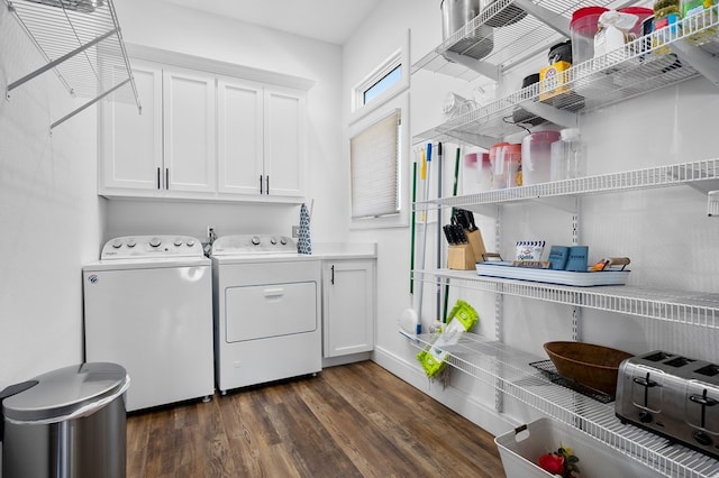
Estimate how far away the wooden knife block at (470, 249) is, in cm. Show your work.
Edge pixels: (466, 230), (466, 270)
Actual span ≈ 20.3 cm
Span in the image = 270 − 230 = 40 px
Focal length ≈ 370 px
Distance from the camera = focal length × actual span / span in the image = 370 × 20.3 / 40 = 187.8 cm
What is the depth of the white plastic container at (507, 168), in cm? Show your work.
Edge pixels: (505, 142), (505, 188)
Actual span ≈ 19.6 cm
Span in the image = 188 − 142 = 46 px
Distance from the camera = focal length × actual span / span in the image = 370 × 19.6 / 46 = 157.7 cm
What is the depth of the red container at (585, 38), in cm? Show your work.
Edge pixels: (591, 5), (573, 64)
Actual span ≈ 20.9 cm
Span in the image = √((591 − 573)² + (64 − 5)²) = 62 px
Distance from the camera = focal length × actual span / span in the image = 370 × 20.9 / 62 = 124.7 cm
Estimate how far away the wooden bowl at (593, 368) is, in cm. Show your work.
Edge pixels: (543, 346), (618, 373)
Actual span ≈ 28.7 cm
Span in the image = √((618 − 543)² + (373 − 346)²) = 80 px
Distance from the camera = focal length × actual span / span in the image = 370 × 28.7 / 80 = 132.7 cm
